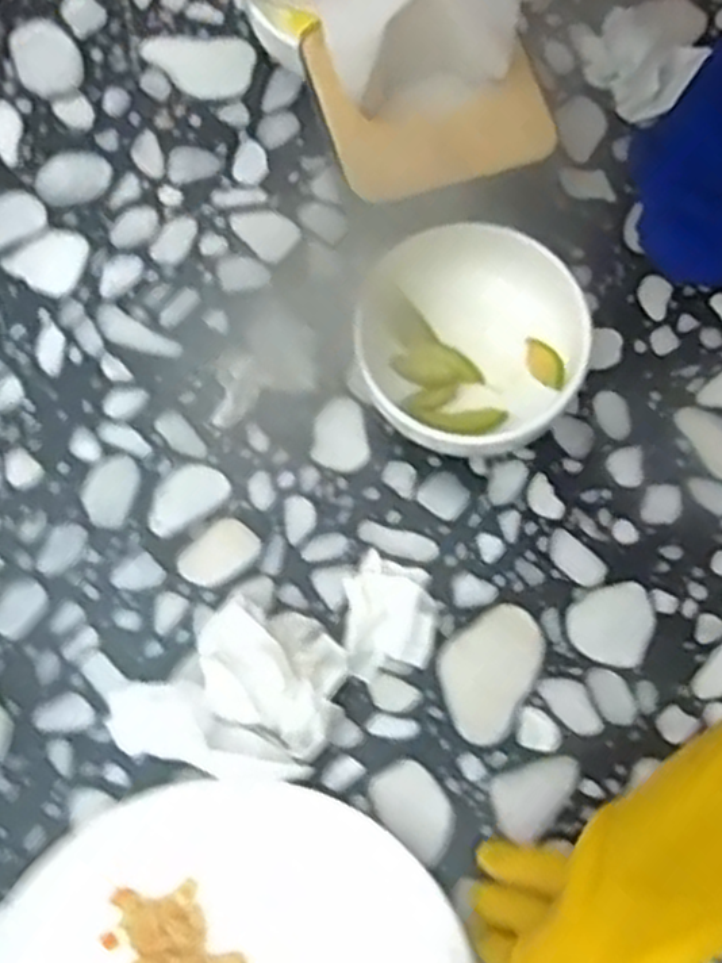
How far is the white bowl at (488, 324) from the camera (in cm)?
55.1
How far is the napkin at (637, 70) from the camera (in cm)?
60.6
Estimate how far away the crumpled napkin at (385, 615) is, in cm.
51.7
